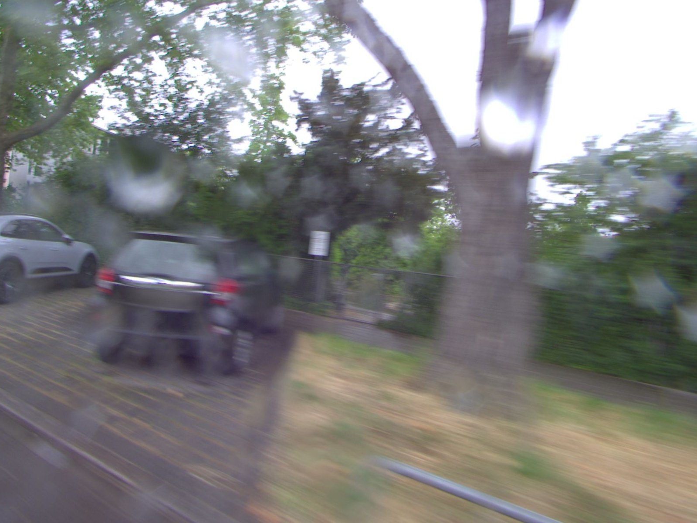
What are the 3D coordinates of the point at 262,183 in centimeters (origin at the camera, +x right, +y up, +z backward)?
(-247, 214, -1227)

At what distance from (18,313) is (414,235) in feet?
30.9

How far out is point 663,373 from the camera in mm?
6804

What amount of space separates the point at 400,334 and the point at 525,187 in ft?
17.7

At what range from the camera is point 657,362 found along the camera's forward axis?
22.5ft

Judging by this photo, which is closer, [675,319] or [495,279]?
[495,279]

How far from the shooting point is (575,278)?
746 cm

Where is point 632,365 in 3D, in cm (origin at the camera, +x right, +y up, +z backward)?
(462, -163, -706)

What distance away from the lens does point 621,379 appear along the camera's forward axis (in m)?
6.99

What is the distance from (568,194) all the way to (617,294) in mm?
3796

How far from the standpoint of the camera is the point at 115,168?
1471cm

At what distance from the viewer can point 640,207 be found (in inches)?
302

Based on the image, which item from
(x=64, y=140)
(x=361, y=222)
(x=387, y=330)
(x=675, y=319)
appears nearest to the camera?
(x=675, y=319)

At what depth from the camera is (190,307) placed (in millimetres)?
4505

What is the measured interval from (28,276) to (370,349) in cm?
695

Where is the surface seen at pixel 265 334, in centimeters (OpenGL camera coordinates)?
(-146, -124, -749)

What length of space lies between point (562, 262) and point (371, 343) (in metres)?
4.46

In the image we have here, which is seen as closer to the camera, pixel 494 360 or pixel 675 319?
pixel 494 360

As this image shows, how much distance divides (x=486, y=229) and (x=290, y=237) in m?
7.60

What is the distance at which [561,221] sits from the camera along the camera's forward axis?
9.93 metres

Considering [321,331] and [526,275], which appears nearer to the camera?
[526,275]

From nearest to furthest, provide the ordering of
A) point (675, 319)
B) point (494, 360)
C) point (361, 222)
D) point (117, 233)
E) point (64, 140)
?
point (494, 360) → point (675, 319) → point (361, 222) → point (117, 233) → point (64, 140)

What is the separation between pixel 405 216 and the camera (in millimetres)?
11068
